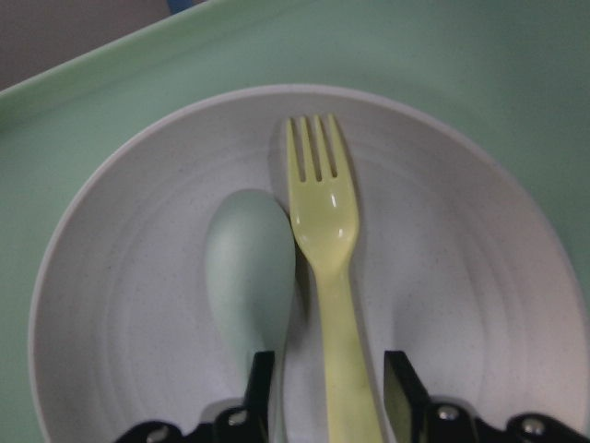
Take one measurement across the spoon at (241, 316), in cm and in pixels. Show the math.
Physical size ≈ 3.0 cm
Edges: (213, 316), (289, 316)
Size in the image = 289 - 213 = 76 px
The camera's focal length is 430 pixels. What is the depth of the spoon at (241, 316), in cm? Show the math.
Depth = focal length * physical size / size in the image = 430 * 3.0 / 76 = 17.0 cm
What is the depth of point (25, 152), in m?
0.184
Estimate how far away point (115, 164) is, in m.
0.153
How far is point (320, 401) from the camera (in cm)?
17.4
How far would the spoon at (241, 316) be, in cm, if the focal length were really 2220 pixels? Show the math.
Depth = focal length * physical size / size in the image = 2220 * 3.0 / 76 = 87.6 cm
